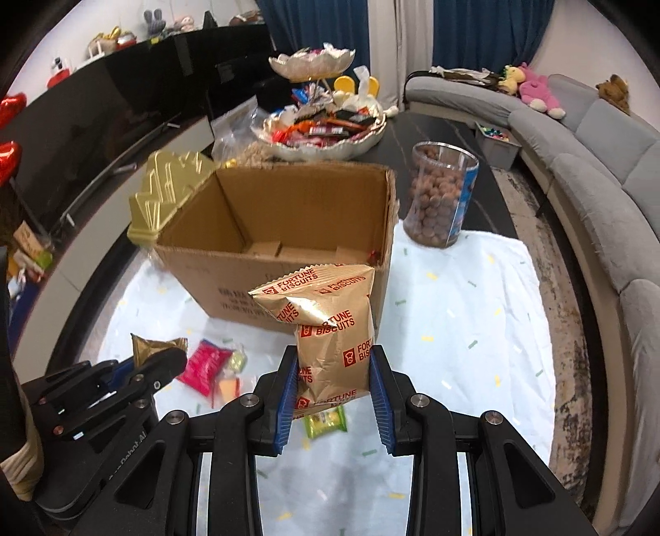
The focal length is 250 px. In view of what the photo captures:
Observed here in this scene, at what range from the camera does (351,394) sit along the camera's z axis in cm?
10.7

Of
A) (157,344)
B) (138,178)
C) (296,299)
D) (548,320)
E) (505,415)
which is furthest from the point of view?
(138,178)

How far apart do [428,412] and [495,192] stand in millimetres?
594

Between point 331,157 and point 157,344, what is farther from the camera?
point 331,157

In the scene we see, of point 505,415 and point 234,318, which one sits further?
point 234,318

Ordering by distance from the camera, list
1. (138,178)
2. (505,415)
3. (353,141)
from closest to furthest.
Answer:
(505,415)
(353,141)
(138,178)

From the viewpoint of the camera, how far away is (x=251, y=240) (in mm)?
403

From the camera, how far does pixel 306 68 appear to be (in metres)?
0.390

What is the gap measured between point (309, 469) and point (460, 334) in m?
0.243

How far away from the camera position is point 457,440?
0.060 meters

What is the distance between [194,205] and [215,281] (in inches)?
4.56

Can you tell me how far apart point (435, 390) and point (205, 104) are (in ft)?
6.392

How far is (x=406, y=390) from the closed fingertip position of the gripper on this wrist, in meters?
0.055

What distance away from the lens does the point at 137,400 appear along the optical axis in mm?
85

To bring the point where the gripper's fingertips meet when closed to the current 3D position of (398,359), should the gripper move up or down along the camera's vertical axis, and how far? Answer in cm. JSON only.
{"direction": "down", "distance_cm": 5.3}

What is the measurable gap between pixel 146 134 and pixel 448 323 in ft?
6.293

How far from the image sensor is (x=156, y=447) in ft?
0.153

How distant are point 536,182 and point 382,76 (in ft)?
5.406

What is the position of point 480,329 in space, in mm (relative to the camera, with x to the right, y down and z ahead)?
(194, 61, 293)

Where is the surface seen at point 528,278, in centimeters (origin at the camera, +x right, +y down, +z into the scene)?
(31.5, -0.8, 32.5)

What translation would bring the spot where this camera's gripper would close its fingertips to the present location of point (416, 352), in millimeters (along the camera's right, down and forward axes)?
(99, 46, 158)

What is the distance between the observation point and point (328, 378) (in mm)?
100

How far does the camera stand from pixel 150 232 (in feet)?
1.031

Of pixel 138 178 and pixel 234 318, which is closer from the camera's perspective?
pixel 234 318

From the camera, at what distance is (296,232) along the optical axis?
0.367 meters

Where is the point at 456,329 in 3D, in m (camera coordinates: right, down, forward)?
(0.158, 0.059, 0.298)

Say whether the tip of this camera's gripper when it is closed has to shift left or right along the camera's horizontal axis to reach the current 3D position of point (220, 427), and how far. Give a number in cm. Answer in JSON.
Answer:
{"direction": "left", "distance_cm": 3.4}
